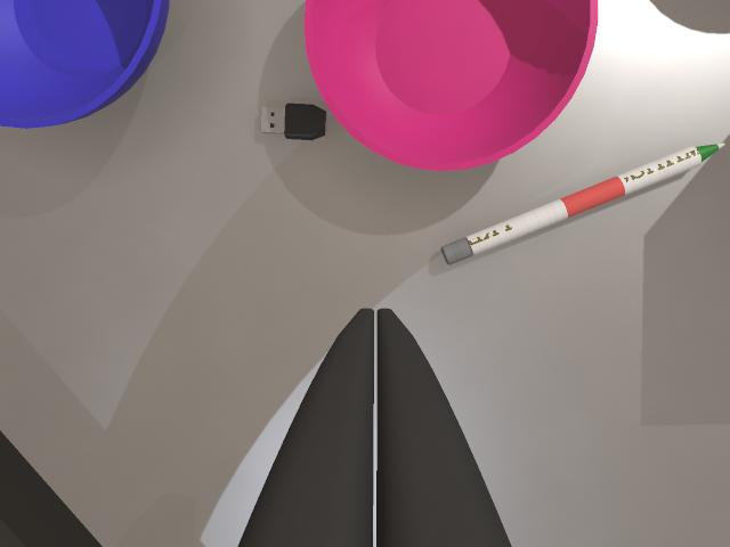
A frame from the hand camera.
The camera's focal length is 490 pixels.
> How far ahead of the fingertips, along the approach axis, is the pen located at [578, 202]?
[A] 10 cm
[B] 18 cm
A
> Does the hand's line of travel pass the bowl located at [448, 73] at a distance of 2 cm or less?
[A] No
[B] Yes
A
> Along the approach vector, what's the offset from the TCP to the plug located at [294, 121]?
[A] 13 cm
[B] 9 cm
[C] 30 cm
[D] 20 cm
A
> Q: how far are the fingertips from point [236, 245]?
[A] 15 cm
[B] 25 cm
A
